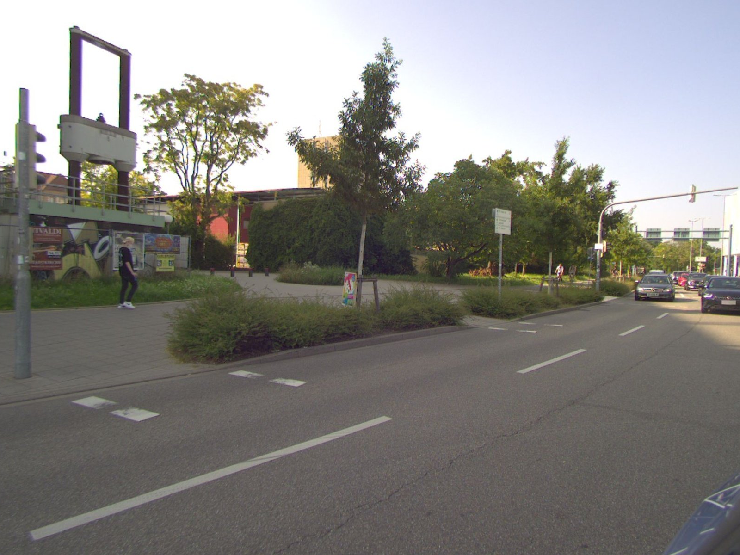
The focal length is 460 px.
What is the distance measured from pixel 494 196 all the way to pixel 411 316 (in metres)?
18.9

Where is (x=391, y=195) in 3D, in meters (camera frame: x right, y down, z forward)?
(0.48, -1.74, 10.16)

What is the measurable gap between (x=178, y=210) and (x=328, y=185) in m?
33.0

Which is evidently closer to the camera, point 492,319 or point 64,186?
point 492,319

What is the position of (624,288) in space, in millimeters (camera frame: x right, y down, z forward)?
(15806, 678, 29337)

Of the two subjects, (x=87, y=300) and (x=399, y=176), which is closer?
(x=399, y=176)

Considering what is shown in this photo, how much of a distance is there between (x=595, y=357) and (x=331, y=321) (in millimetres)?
4610

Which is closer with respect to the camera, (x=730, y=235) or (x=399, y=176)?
(x=399, y=176)

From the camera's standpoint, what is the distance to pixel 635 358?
8156mm

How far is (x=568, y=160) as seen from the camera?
18869 millimetres

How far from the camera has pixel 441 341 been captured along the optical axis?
30.7 feet

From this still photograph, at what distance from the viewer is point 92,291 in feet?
40.6

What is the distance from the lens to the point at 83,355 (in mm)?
6692

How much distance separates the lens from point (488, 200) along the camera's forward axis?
27215 millimetres

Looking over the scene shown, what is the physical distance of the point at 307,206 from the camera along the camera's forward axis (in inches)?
1397

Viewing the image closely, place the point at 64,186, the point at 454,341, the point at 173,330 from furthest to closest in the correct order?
1. the point at 64,186
2. the point at 454,341
3. the point at 173,330

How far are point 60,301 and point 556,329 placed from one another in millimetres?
12398

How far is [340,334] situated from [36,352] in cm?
490

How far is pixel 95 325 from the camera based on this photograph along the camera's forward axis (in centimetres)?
899

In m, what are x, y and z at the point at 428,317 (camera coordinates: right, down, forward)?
(1.38, 0.90, 10.88)

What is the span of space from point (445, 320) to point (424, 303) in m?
0.96

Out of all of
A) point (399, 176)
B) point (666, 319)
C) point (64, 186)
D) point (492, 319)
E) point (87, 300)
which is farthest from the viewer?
point (64, 186)

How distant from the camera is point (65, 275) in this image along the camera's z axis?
13.4 m
